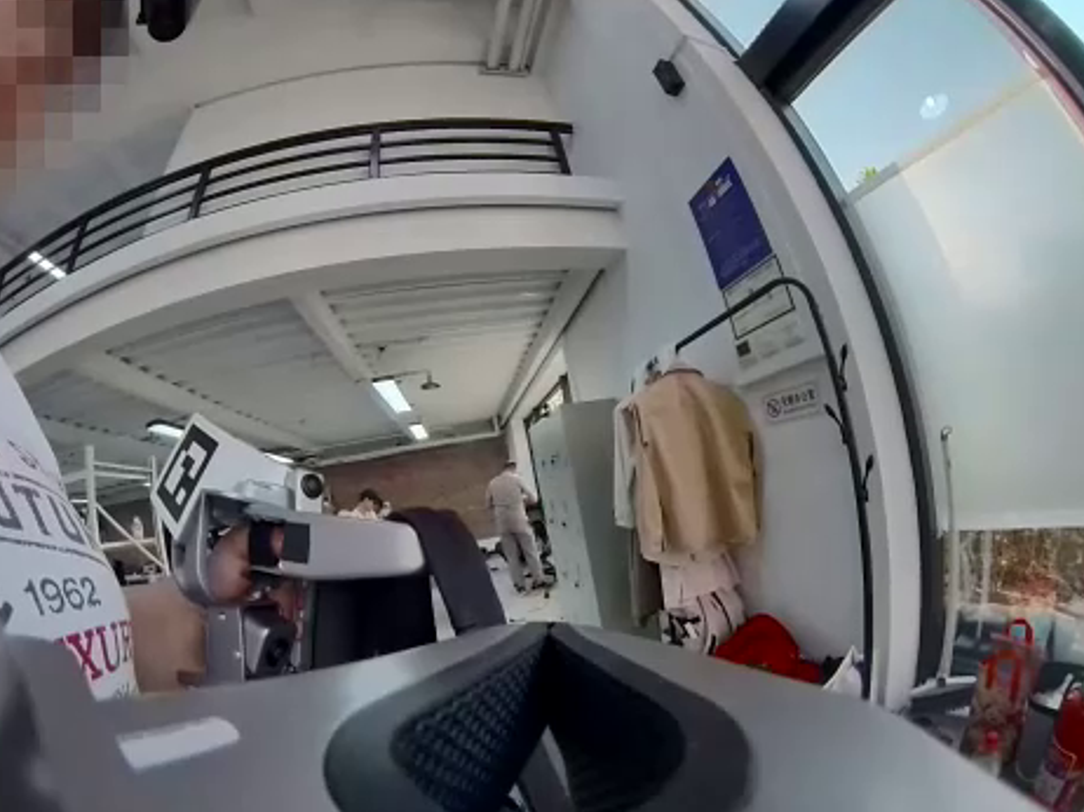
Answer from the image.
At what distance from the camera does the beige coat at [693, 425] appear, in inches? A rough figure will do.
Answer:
Depth: 54 in.
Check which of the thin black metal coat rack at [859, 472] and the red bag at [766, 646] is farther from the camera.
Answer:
The red bag is the more distant one.
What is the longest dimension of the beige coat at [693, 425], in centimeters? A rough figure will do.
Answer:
That's around 72 cm.
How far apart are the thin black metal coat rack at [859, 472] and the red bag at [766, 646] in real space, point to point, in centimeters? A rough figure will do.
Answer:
I get 78 cm.
